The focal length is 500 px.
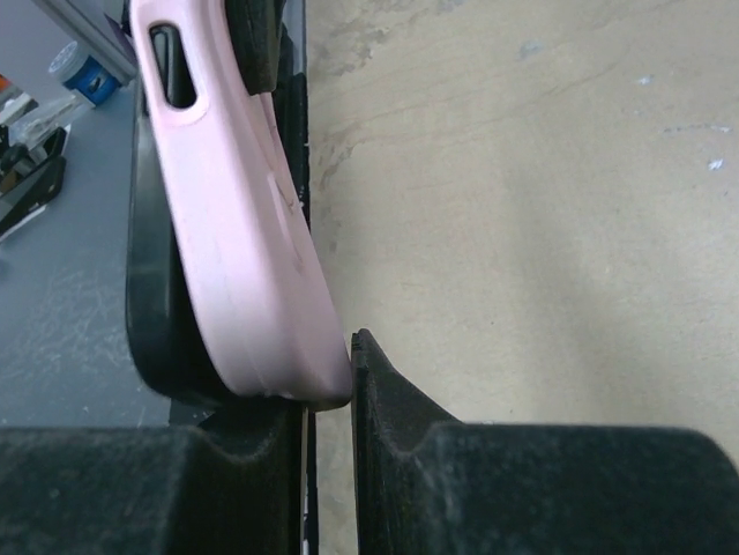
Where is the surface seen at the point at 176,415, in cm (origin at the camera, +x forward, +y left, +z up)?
(33.0, 13.2, -9.4)

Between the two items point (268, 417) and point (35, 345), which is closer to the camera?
point (268, 417)

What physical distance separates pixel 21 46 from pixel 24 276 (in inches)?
17.93

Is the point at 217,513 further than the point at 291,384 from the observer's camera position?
No

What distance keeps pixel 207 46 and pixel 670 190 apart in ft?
0.769

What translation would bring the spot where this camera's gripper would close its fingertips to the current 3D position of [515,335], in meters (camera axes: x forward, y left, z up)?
(0.104, -0.084, -0.011)

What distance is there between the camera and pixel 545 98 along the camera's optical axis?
1.043 ft

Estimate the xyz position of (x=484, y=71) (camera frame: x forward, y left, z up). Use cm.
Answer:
(35.7, -7.9, 14.4)

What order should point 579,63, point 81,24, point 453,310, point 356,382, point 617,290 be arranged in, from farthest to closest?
point 81,24, point 579,63, point 453,310, point 617,290, point 356,382

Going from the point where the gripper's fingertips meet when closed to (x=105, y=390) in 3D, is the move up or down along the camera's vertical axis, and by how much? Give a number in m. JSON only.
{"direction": "down", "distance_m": 0.072}

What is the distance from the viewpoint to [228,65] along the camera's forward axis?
0.337ft

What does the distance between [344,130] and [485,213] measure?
161 mm

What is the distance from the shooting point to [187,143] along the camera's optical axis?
8.6 centimetres

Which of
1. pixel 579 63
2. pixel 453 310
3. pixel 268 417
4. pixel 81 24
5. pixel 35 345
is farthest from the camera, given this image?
pixel 81 24

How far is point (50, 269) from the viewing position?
53.8 cm

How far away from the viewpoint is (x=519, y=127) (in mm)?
317

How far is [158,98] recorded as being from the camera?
90 millimetres

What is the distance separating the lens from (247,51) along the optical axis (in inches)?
4.36

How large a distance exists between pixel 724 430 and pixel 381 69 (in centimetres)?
34.5

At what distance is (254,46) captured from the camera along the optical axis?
111 millimetres

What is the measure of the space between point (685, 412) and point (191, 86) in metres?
0.213

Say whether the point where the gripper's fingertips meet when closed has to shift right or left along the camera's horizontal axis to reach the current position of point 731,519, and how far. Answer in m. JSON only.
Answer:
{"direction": "right", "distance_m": 0.035}

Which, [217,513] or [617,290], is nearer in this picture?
[217,513]

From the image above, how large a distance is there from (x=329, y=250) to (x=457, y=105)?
134 millimetres

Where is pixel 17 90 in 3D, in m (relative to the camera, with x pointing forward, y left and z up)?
(1.172, 0.864, 0.459)

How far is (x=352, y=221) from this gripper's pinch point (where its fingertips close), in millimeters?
208

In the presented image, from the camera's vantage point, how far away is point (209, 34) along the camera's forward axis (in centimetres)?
9.9
